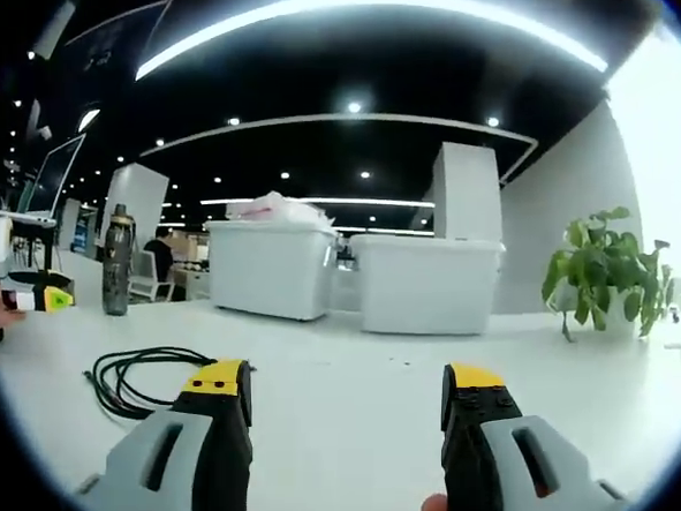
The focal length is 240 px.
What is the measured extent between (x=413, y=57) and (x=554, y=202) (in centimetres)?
239.3

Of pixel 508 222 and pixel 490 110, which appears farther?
pixel 508 222

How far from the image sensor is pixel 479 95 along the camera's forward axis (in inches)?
76.77

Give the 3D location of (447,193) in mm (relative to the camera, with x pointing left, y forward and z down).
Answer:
(-1237, 2564, -719)

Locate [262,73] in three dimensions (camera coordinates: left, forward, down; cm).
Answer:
(91.2, 206.6, -202.5)

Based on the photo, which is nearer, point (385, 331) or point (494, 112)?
point (385, 331)

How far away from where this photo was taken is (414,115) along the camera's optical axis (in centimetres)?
240.6

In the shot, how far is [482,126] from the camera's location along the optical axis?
226.5 centimetres

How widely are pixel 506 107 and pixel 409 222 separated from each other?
3.20 metres

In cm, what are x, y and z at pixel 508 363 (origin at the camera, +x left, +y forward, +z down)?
(-28.6, 31.6, 19.1)

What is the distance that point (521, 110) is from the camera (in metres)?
1.90

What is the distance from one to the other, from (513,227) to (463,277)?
12.330ft

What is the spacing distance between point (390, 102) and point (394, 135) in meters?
0.72

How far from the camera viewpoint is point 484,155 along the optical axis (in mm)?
2522

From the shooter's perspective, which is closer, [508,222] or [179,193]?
[508,222]

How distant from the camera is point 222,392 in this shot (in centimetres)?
7.4

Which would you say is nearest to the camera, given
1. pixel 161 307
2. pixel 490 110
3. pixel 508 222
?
pixel 161 307

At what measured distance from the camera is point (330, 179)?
15.254ft

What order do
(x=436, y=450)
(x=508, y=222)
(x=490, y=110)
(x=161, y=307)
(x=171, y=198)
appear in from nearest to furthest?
(x=436, y=450) → (x=161, y=307) → (x=490, y=110) → (x=508, y=222) → (x=171, y=198)

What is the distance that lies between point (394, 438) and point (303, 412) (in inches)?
3.71

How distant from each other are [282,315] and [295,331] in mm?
134

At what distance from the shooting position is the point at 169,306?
1.956 feet

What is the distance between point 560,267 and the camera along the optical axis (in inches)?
17.22
